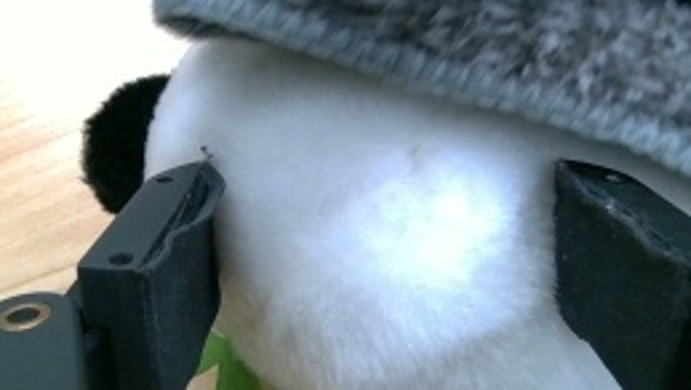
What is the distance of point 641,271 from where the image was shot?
2.66 inches

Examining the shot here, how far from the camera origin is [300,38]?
0.283 feet

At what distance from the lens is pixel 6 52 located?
22.3cm

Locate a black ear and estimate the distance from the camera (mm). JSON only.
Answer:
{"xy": [118, 137], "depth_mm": 135}

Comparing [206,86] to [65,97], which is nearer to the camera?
[206,86]

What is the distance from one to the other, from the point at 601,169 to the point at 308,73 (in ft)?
0.15

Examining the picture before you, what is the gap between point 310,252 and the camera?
82 mm

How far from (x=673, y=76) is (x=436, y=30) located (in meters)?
0.04

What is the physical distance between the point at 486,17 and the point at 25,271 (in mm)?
151

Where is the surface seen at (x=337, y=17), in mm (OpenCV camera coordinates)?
(-1, -26, 85)

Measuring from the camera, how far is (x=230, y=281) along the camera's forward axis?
0.296ft

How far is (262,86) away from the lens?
90mm

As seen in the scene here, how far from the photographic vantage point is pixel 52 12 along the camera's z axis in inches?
9.49

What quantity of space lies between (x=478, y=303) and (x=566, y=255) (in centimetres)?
1.4

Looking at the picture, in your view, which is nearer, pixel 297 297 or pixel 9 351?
pixel 9 351

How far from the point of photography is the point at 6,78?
8.43 inches

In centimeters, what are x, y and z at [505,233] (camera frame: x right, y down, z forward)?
(2.3, 0.5, 8.3)

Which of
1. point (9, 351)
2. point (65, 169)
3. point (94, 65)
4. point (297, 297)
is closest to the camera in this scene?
point (9, 351)
